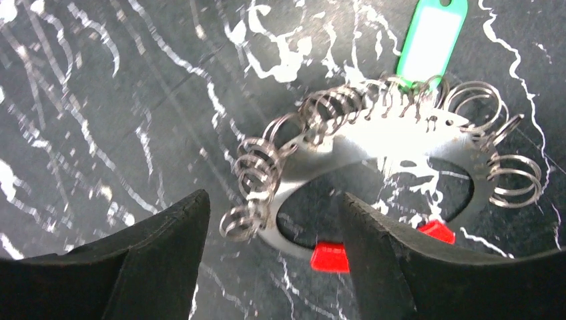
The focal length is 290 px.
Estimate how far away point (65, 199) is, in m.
0.181
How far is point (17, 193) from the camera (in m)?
0.184
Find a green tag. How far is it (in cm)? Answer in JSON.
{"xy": [437, 23], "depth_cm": 13.1}
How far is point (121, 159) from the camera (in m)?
0.169
